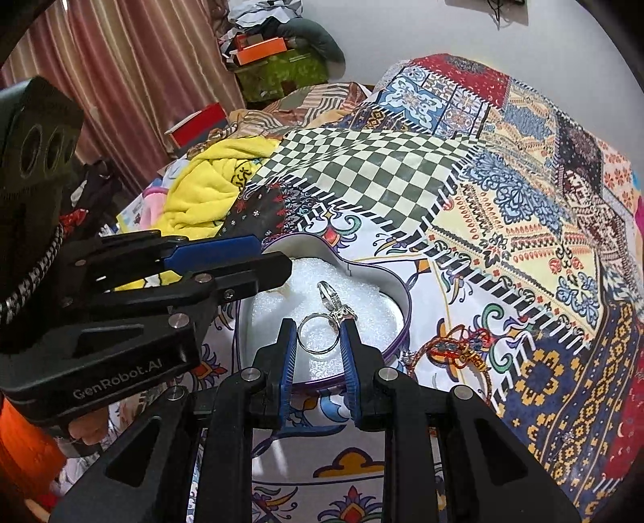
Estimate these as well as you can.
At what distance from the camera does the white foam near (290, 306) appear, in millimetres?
145mm
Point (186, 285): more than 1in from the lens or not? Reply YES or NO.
YES
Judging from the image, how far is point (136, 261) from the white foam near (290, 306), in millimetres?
92mm
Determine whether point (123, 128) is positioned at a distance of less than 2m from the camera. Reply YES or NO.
YES
